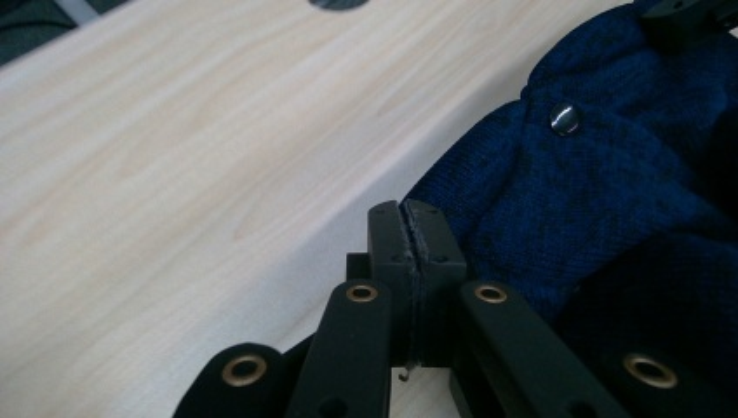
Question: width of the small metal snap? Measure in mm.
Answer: Looks like 10 millimeters.

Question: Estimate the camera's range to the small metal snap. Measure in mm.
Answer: Estimated at 130 millimeters.

